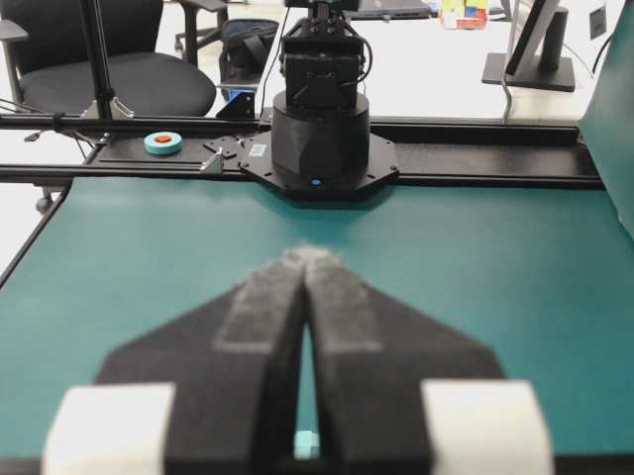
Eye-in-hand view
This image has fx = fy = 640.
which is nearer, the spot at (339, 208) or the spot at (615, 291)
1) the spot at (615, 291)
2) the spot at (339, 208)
1
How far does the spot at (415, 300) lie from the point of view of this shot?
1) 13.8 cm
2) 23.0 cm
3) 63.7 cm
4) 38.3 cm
3
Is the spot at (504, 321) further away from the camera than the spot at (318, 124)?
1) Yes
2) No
2
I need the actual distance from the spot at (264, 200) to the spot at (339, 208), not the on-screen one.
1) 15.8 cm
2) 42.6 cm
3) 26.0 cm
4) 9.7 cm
4
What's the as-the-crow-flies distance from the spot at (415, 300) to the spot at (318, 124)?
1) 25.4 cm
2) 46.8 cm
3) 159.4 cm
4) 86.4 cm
1
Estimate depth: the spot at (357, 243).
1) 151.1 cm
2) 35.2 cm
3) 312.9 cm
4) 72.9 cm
4
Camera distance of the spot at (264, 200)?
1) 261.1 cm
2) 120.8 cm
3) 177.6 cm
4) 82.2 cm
4
